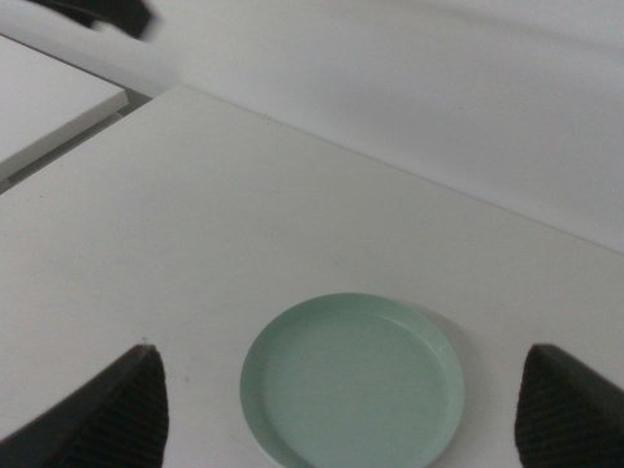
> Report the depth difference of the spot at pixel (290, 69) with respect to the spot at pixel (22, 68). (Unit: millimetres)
-175
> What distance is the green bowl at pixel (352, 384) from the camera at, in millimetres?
515
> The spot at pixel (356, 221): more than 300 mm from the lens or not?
Yes
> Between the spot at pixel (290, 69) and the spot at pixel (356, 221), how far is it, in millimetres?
226
